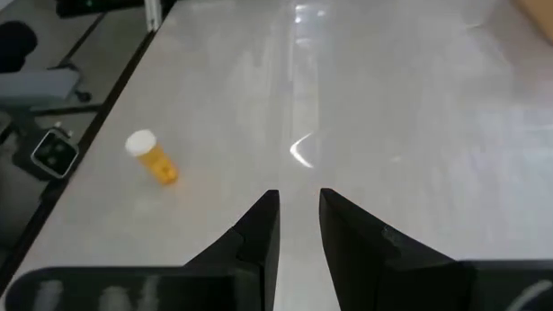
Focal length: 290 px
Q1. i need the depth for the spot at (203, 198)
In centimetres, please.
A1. 29.3 centimetres.

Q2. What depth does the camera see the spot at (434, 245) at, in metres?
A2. Roughly 0.228 metres.

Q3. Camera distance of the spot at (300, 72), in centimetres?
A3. Approximately 39.0 centimetres.

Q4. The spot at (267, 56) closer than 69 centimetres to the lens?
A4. Yes

